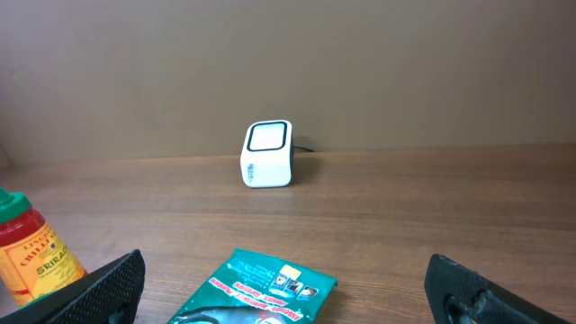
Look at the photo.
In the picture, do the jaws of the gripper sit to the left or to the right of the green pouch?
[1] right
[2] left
1
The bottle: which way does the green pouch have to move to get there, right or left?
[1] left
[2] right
1
